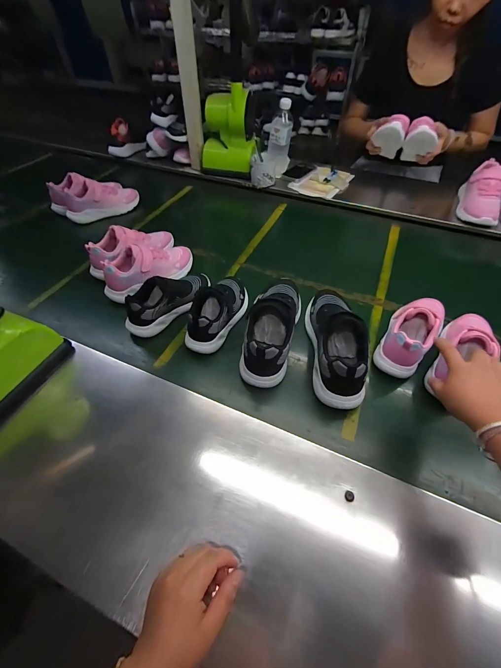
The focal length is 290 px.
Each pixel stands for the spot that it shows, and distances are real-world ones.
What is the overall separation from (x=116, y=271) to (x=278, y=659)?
24.68 inches

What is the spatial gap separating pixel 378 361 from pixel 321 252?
63.2 centimetres

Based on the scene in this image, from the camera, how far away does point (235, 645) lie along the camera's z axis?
292 millimetres

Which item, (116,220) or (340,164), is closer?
(116,220)

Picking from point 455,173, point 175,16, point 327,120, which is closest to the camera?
point 175,16

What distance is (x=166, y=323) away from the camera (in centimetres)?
59.6

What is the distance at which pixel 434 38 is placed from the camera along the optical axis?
32.08 inches

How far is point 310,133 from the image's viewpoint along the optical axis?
154.1 centimetres

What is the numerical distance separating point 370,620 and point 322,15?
6.588ft

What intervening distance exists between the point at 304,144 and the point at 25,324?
1628 mm

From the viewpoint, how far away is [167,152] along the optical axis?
1049 millimetres

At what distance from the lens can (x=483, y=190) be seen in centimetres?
80.2

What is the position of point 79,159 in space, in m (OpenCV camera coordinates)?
(-0.653, -0.666, 1.099)

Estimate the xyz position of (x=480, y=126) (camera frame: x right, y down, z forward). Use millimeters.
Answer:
(725, -654, 909)

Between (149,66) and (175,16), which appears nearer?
(175,16)

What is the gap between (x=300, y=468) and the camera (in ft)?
1.32

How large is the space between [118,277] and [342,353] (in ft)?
1.54

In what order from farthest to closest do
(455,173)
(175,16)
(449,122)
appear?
1. (455,173)
2. (449,122)
3. (175,16)

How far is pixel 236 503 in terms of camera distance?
37.0cm

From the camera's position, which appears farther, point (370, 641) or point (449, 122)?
point (449, 122)

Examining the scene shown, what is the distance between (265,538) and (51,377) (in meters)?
0.43

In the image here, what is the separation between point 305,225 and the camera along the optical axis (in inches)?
40.67

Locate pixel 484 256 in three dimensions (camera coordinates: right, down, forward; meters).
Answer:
(0.676, -0.224, 0.831)
